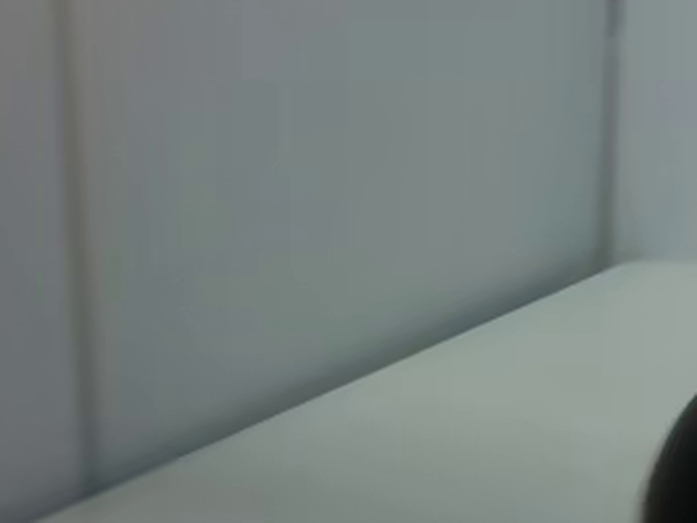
In this image, the depth of the spot at pixel (x=133, y=165) is roughly 21 in.
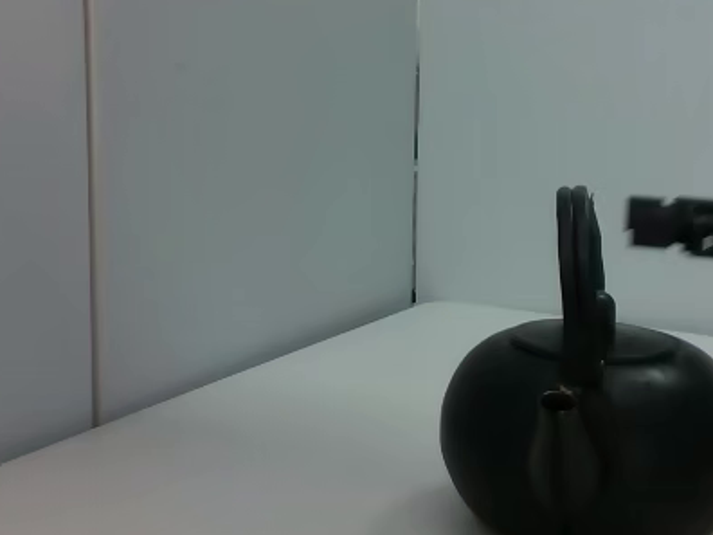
In this image, the depth of the spot at pixel (x=51, y=397) is roughly 24 in.
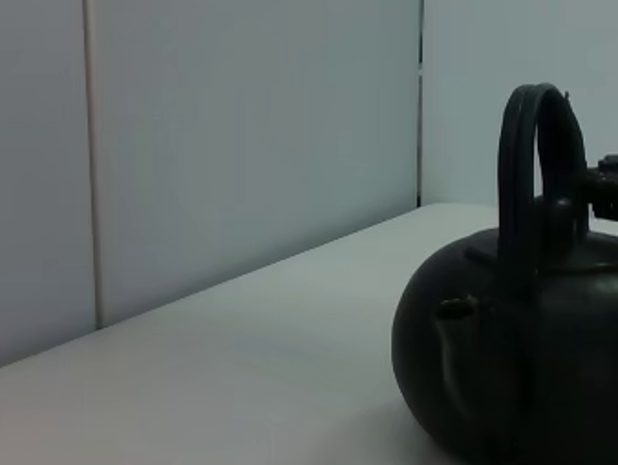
In this image, the depth of the spot at pixel (x=103, y=447) is roughly 19 in.
